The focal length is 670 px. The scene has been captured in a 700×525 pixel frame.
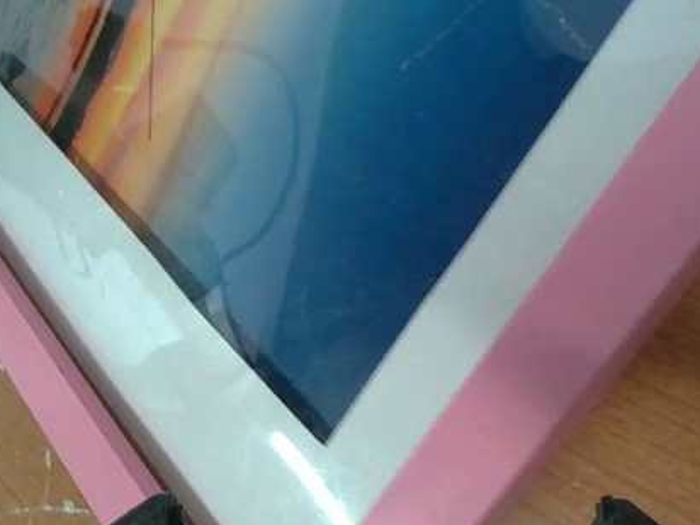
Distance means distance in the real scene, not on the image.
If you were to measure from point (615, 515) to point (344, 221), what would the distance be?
0.350 feet

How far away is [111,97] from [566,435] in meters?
0.185

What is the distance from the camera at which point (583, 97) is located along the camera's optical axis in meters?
0.141

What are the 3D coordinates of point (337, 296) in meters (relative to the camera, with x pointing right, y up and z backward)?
(-0.003, -0.009, -0.171)

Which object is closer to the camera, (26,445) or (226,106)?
(226,106)

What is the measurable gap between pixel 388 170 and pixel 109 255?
0.108 metres

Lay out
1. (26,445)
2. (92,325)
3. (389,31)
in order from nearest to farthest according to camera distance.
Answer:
(389,31) < (92,325) < (26,445)

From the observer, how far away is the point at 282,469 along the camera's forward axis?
173 mm

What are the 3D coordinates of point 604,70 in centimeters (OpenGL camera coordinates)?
(5.4, 4.1, -14.0)

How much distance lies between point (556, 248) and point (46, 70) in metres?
0.210

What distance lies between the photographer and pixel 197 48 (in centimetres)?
21.2

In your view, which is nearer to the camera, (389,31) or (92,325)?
(389,31)

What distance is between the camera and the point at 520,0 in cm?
15.2

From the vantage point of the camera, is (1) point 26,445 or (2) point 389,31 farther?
(1) point 26,445

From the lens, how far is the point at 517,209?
146mm

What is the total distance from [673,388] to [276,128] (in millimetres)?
122

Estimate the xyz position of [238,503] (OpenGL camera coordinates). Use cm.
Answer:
(-3.0, -6.6, -17.9)

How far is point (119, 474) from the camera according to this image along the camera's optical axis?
7.72 inches

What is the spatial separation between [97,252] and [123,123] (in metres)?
0.044

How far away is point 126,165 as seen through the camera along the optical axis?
8.85 inches

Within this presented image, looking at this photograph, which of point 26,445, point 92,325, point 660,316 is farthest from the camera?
point 26,445

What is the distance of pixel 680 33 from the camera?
132mm

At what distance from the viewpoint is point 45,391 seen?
222mm
